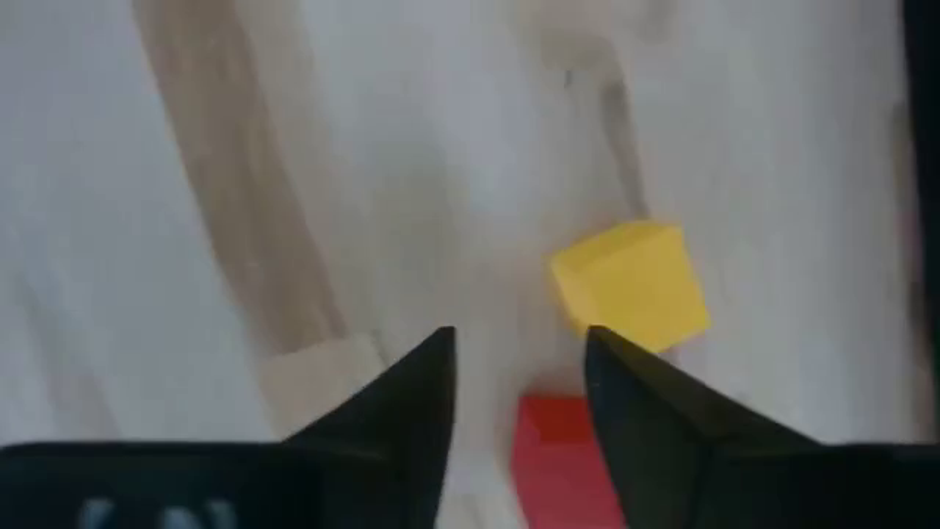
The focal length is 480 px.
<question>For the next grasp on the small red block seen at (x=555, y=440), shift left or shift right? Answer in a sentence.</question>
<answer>Measured against the claw, the small red block seen at (x=555, y=440) lies right.</answer>
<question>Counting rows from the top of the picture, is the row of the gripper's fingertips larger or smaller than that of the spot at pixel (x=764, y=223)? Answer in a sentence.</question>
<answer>The row number is larger for the gripper's fingertips.</answer>
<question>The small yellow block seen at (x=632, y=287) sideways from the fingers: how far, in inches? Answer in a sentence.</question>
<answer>Laterally, the small yellow block seen at (x=632, y=287) lies away from the gripper tips by 1.2 inches to the right.</answer>
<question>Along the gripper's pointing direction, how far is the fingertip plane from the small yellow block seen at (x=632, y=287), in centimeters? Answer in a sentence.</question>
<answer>In the pointing direction, the distance still to close between the jaws and the small yellow block seen at (x=632, y=287) is 1.9 centimeters.</answer>
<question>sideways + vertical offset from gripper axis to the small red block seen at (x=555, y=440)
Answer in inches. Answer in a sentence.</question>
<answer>Aligning the claw with the small red block seen at (x=555, y=440) in the end effector's frame takes 0.5 inches to the right and 1.4 inches down.</answer>
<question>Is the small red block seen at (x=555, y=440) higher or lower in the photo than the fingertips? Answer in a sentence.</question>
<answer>The small red block seen at (x=555, y=440) is lower in the photo.</answer>
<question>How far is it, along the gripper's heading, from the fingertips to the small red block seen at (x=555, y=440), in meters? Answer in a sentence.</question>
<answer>Counting only the direction the gripper points, the small red block seen at (x=555, y=440) is ahead of the jaw tips by 0.010 meters.</answer>
